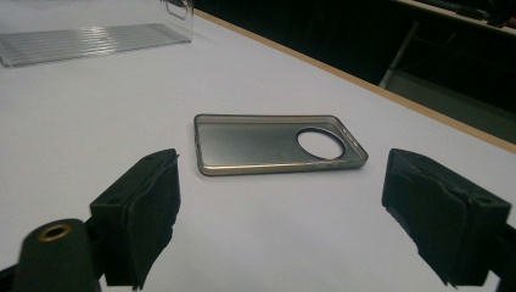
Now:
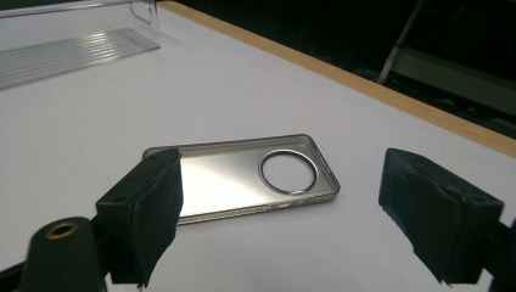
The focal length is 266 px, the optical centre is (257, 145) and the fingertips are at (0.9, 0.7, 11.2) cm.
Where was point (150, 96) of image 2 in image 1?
[187, 79]
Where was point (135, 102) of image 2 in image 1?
[174, 82]
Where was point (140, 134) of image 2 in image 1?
[179, 109]
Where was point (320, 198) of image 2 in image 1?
[351, 163]
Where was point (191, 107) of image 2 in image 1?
[226, 89]
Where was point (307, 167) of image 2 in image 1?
[335, 142]
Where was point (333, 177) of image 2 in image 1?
[360, 149]
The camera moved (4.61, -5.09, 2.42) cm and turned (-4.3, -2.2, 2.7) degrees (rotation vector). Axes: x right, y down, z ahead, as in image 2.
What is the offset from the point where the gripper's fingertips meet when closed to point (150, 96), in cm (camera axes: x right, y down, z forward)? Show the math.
Match in image 1: (187, 79)
Lens distortion: small
With the camera's turn undone = (187, 79) rotated by (4.3, 2.2, -2.7) degrees = (193, 61)
Parallax in x = 193 - 150 = 43 px
Pixels from centre = 193 - 257 = -64 px
Depth = (focal length * move right - pixels from centre * move ahead) / parallax = (266 * 4.61 - (-64) * 2.42) / 43 = (1226.26 - (-154.88)) / 43 = 1381.14 / 43 = 32.1 cm
Right of the camera = (x - centre x) * depth / focal length = (150 - 257) * 32.1 / 266 = -12.9 cm
Down from the camera = (y - centre y) * depth / focal length = (96 - 145) * 32.1 / 266 = -5.9 cm
From the fingertips = (right, down, depth) - fingertips = (-12.9, -5.9, 32.1) - (0.9, 0.7, 11.2) = (-13.8, -6.6, 20.9) cm
Is that point where the fingertips would close? no
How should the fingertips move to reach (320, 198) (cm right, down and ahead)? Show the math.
Match in image 1: (351, 163)
Lens distortion: small
With the camera's turn undone = (351, 163) rotated by (4.3, 2.2, -2.7) degrees = (363, 138)
Parallax in y = 138 - 198 = -60 px
Pixels from centre = 138 - 145 = -7 px
Depth = (focal length * move down - pixels from centre * move ahead) / parallax = (266 * (-5.09) - (-7) * 2.42) / (-60) = (-1353.94 - (-16.94)) / (-60) = -1337 / (-60) = 22.3 cm
Right of the camera = (x - centre x) * depth / focal length = (320 - 257) * 22.3 / 266 = 5.3 cm
Down from the camera = (y - centre y) * depth / focal length = (198 - 145) * 22.3 / 266 = 4.4 cm
From the fingertips = (right, down, depth) - fingertips = (5.3, 4.4, 22.3) - (0.9, 0.7, 11.2) = (4.4, 3.7, 11.1) cm
Is that point where the fingertips would close? no
